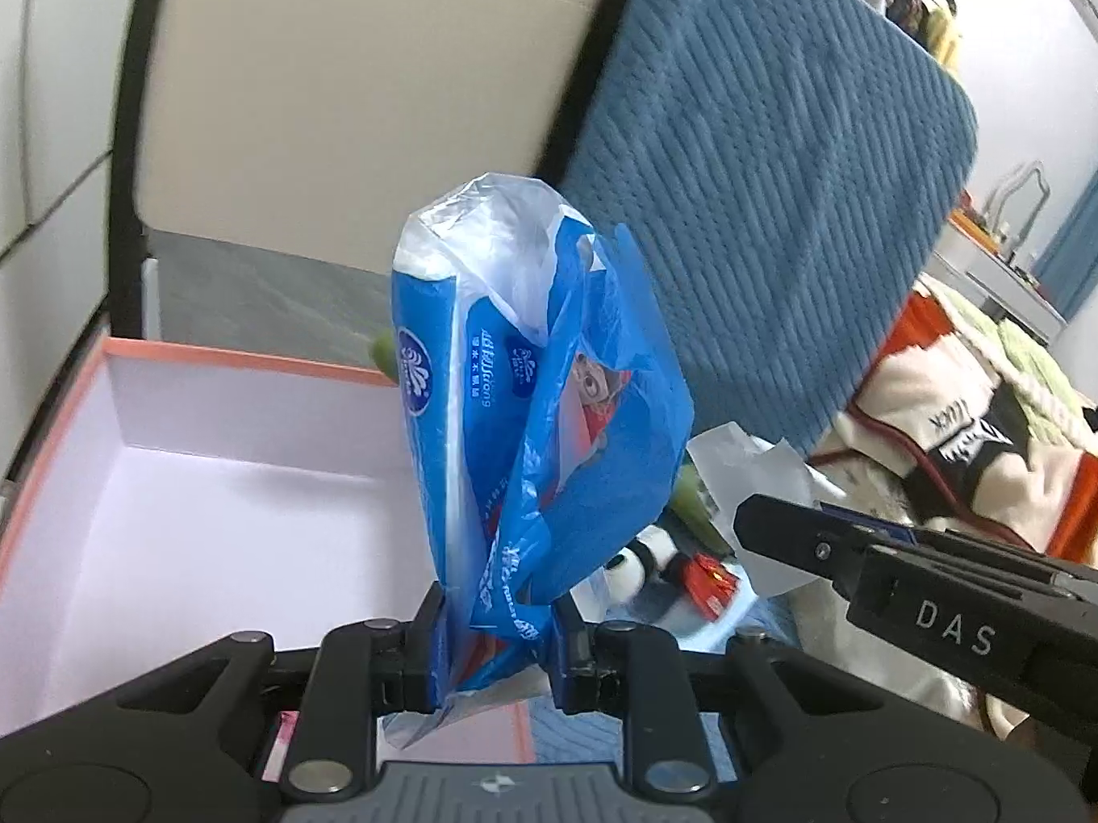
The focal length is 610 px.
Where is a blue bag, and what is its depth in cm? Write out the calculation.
Position in the image: (549, 407)
Endpoints: (411, 444), (692, 413)
Size in the image = sqrt((692 - 411)**2 + (444 - 413)**2) = 283 px
Real size ~ 5.9 cm
Distance from the camera = focal length * real size / size in the image = 610 * 5.9 / 283 = 12.7 cm
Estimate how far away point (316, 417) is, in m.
0.472
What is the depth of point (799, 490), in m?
0.190
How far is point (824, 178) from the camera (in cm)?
39.1
